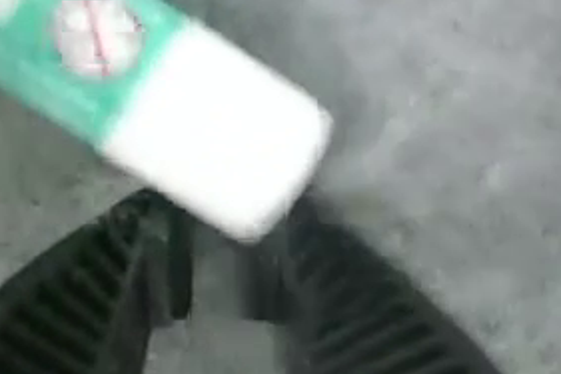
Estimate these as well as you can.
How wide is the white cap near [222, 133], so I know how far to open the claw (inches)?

Close to 0.9 in.

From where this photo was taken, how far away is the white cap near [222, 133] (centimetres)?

It's about 10.8 cm away.

